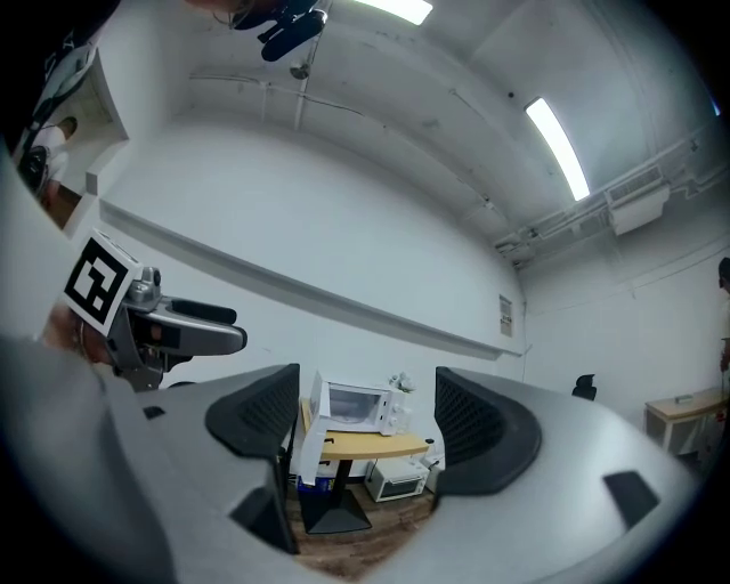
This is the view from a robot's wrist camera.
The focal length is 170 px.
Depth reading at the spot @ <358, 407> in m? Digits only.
0.94
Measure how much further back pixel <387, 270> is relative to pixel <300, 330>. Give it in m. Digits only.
0.25
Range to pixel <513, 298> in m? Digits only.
2.41
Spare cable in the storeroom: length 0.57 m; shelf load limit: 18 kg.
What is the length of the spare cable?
0.57 m
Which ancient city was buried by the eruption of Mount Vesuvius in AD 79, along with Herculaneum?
Pompeii
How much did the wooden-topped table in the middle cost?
Can't tell from the photo.
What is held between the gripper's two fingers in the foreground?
Nothing; the space between the fingers is empty.
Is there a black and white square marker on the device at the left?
Yes, there is.
